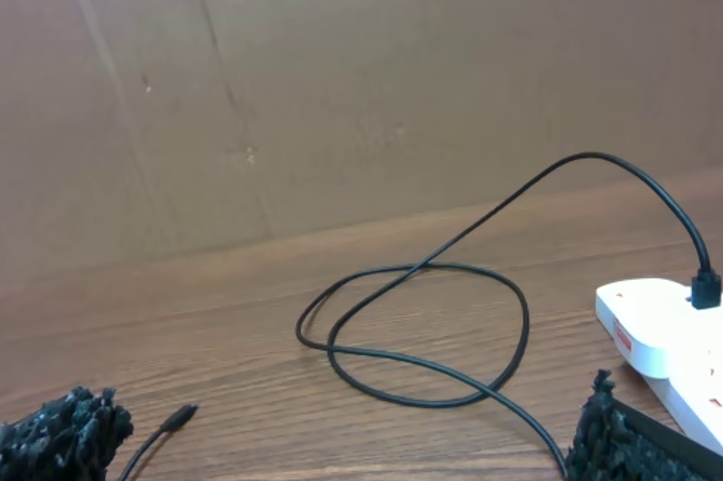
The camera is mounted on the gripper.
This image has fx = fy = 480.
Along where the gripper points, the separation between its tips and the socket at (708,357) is 0.15 m.
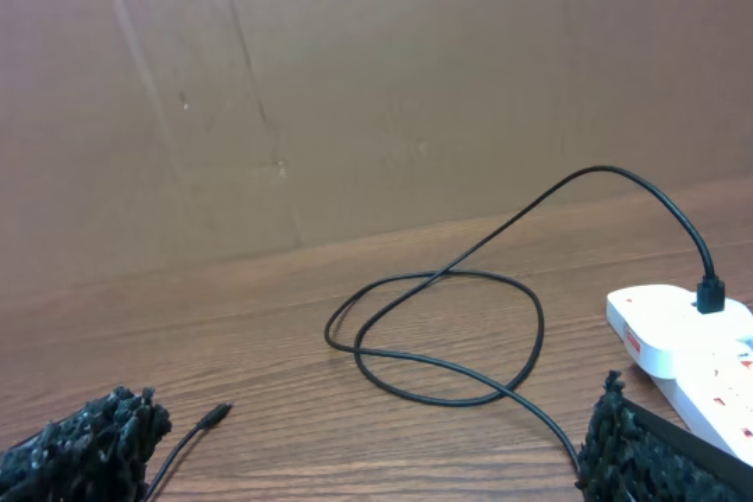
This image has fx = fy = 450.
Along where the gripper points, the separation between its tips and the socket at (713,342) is 0.15 m.
